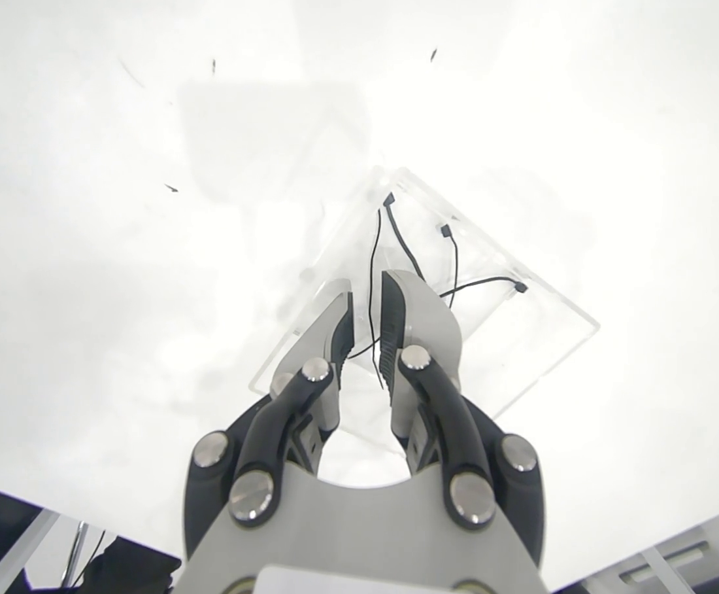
- Where along the depth axis is the surface at column 554, row 150, counting from the camera?
- 11.5 cm
- Depth-wise, the surface at column 631, row 578 or the surface at column 351, row 418: which comes first?
- the surface at column 351, row 418
- How far does the camera sit from the surface at column 687, row 328?
- 15.6 cm
- Give an estimate of the distance between the surface at column 631, row 578 and the surface at column 634, row 497.
- 254.3 cm
